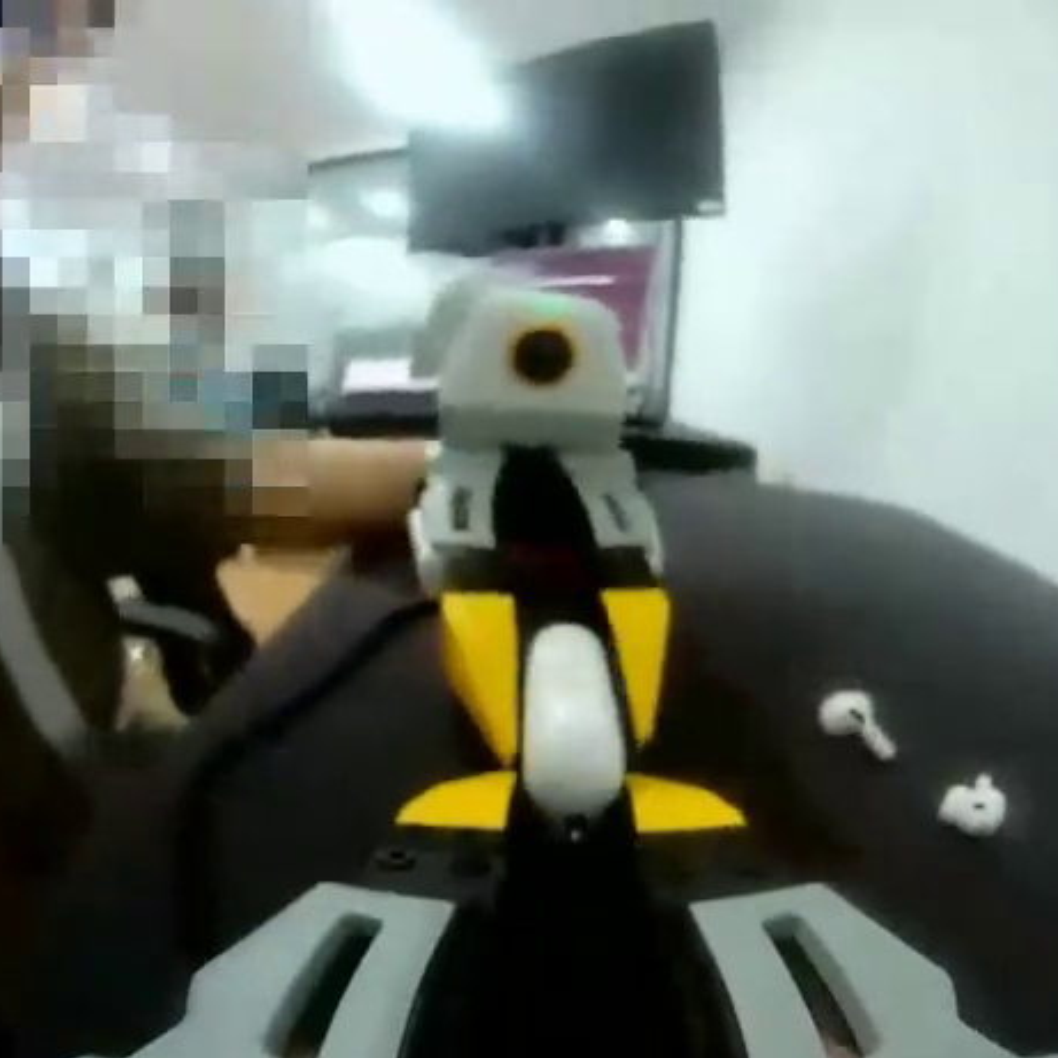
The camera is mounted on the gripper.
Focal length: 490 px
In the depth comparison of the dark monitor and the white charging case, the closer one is the white charging case.
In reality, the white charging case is 22 mm wide.
